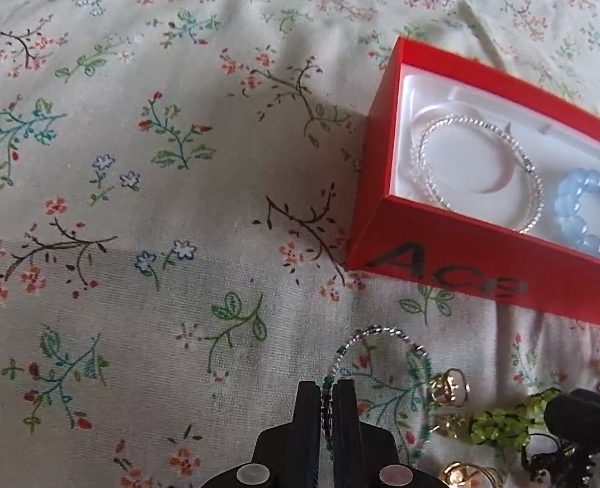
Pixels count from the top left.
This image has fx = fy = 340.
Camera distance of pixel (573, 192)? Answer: 16.1 centimeters
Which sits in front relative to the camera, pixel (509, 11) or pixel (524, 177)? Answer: Pixel (524, 177)
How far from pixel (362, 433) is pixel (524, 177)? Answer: 14.0 centimeters
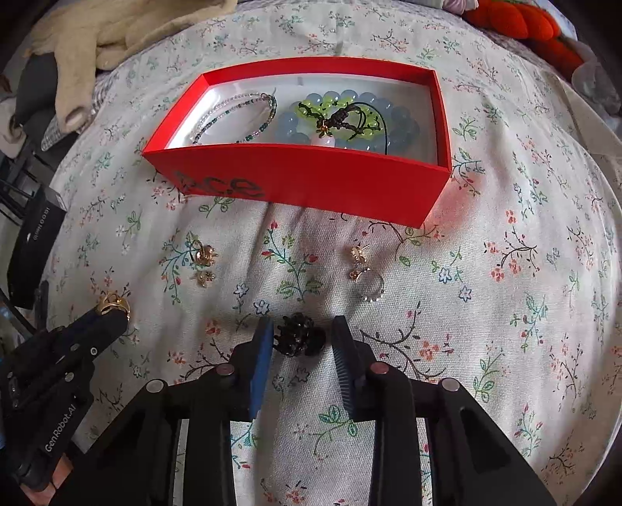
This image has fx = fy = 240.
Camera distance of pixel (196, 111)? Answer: 14.7 centimeters
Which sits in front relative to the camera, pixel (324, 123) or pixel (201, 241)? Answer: Pixel (324, 123)
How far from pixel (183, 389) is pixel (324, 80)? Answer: 18.8 centimeters
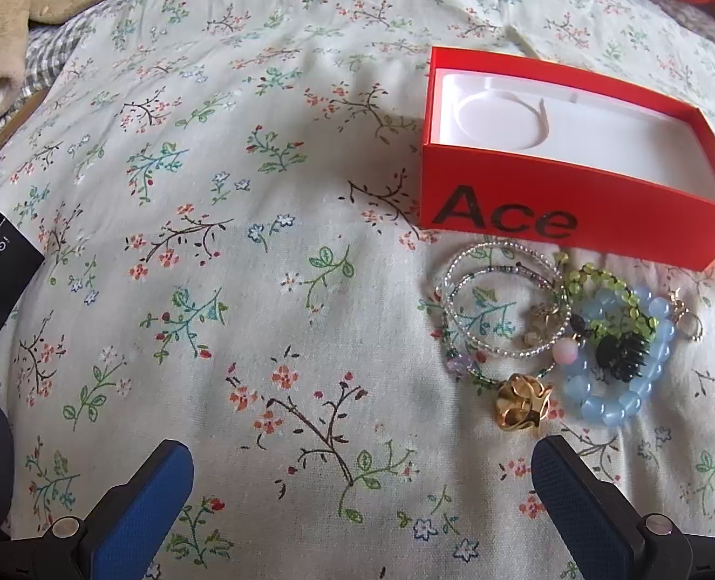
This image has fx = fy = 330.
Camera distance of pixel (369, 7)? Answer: 35.1 centimeters
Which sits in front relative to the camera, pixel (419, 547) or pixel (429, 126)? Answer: Pixel (419, 547)
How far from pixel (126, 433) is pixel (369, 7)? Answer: 43.9 centimeters
